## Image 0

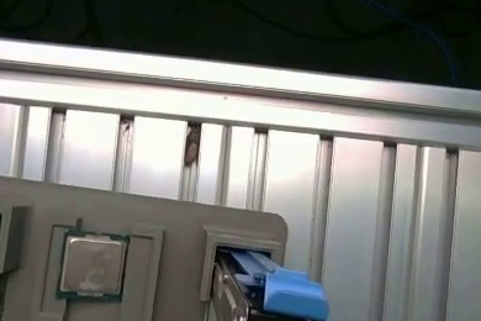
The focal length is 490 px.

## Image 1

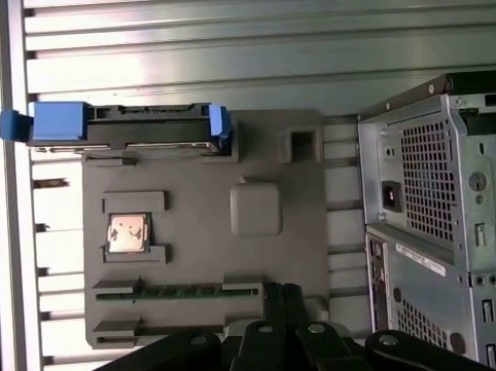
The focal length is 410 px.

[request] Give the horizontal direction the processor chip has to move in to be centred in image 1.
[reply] Right.
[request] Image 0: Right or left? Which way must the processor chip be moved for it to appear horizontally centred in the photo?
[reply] Right.
